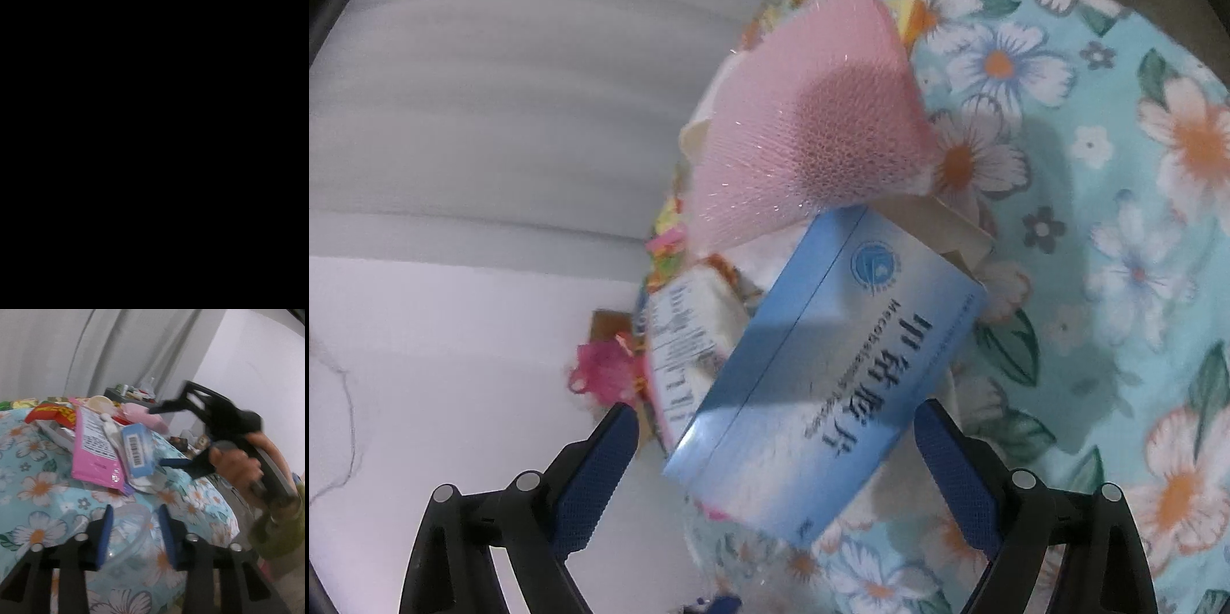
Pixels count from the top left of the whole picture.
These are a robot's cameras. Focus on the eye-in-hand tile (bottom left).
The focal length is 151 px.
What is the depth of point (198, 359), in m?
1.126
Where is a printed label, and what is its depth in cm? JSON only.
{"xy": [94, 450], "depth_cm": 19.0}
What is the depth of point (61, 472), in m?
0.212
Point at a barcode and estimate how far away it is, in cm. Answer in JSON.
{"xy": [137, 450], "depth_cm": 20.3}
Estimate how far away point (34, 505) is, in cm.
15.5
